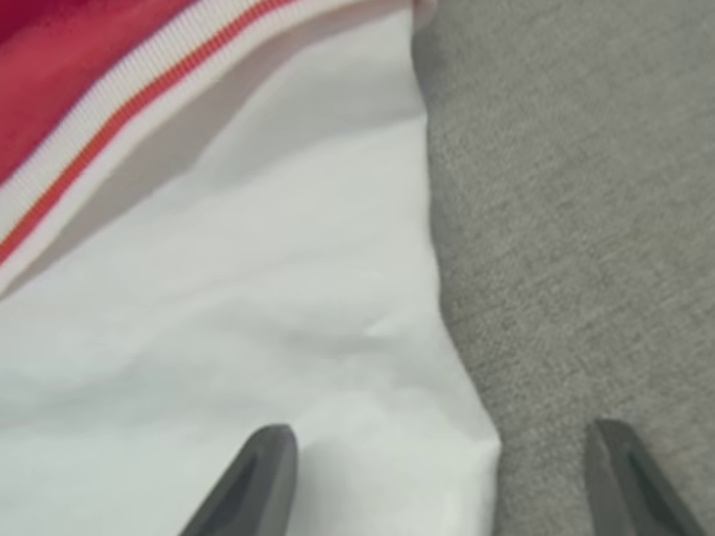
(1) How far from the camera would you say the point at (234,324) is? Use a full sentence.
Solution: The estimated depth of the point at (234,324) from the camera is 0.109 meters.
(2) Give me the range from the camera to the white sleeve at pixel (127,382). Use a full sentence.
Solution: From the lens, the white sleeve at pixel (127,382) is about 0.112 meters away.
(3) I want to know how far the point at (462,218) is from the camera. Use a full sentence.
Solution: Measured from the camera, the point at (462,218) is 0.116 meters away.
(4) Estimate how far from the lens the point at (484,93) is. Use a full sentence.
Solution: The point at (484,93) appears at a camera distance of 0.129 meters.
